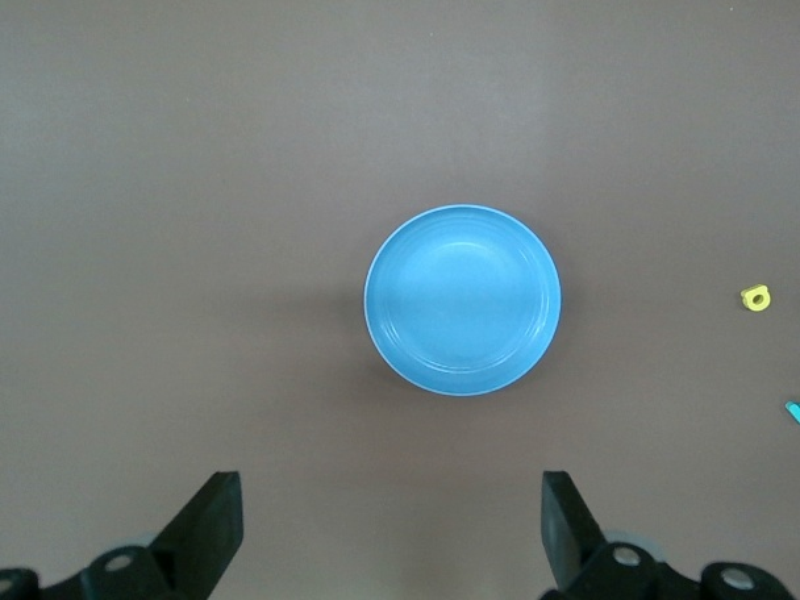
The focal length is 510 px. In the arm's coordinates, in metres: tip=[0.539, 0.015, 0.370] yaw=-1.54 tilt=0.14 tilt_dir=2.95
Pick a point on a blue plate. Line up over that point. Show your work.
Blue plate: at (463, 287)
Going straight down, the gripper lands at: (425, 271)
Error right in the picture ≈ 0.039 m
Error up in the picture ≈ -0.017 m
Picture right, in the arm's axes = (cos(yaw), sin(yaw)) = (cos(-1.54), sin(-1.54)) = (0.031, -1.000)
Picture up, in the arm's axes = (-sin(yaw), cos(yaw)) = (1.000, 0.031)
Move = error right * picture right + error up * picture up = 0.039 * (0.031, -1.000) + (-0.017) * (1.000, 0.031) = (-0.016, -0.040) m
Goal = tip + move = (0.539, 0.015) + (-0.016, -0.040) = (0.523, -0.025) m
Distance to move = sqrt((-0.016)^2 + (-0.040)^2) = 0.043 m
Already lined up (within 0.02 m)? 0.043 >= 0.02, so no
